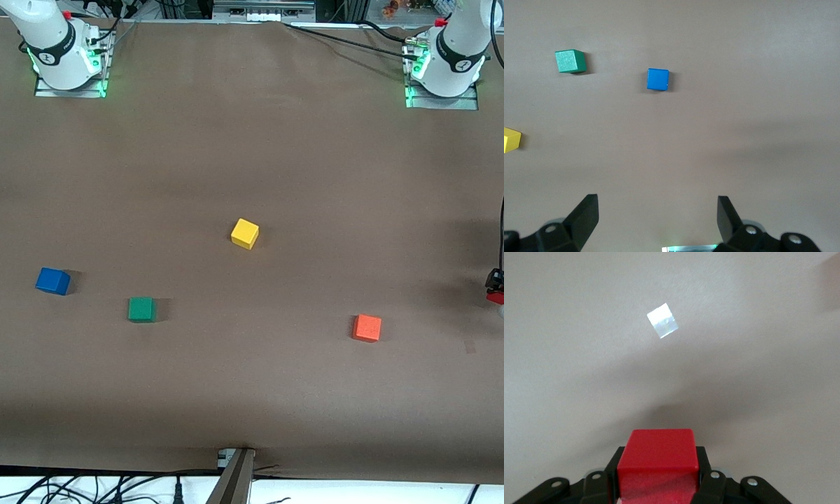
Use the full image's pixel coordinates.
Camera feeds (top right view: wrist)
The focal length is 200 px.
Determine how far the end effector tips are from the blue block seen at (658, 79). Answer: 36.8 cm
